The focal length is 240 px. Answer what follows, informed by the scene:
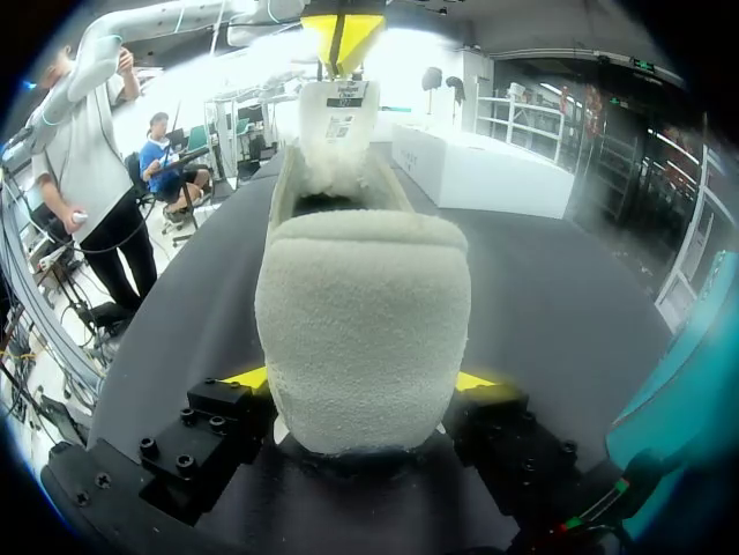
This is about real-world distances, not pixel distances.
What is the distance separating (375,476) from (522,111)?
15.149 feet

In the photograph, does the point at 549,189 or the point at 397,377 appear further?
the point at 549,189

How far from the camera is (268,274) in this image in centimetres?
6.6

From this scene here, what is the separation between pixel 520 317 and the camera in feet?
0.572

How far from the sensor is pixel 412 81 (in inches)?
126.69

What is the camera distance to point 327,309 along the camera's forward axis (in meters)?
0.064

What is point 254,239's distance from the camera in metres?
0.272

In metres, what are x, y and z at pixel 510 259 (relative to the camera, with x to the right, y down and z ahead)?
(0.169, -0.024, 0.239)

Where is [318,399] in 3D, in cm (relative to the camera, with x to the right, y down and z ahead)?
(-1.4, 3.8, 7.1)

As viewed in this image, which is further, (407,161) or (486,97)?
(486,97)

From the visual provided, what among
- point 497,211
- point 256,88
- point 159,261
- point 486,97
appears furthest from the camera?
point 486,97

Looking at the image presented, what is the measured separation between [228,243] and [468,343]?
0.282 meters

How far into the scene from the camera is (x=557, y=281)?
21.0 cm

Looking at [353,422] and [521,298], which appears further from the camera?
[521,298]

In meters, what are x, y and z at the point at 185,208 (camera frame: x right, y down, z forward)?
(-1.799, -0.734, 1.930)

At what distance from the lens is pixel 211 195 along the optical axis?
1.611m

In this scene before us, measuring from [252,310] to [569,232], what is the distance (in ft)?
1.607

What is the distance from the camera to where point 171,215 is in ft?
6.337

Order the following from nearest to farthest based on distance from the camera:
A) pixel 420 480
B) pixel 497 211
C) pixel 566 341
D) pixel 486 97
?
1. pixel 420 480
2. pixel 566 341
3. pixel 497 211
4. pixel 486 97

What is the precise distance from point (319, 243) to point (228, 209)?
0.385 m

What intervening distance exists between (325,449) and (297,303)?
6.1cm

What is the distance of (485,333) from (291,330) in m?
0.152

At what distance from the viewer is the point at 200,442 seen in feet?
0.157
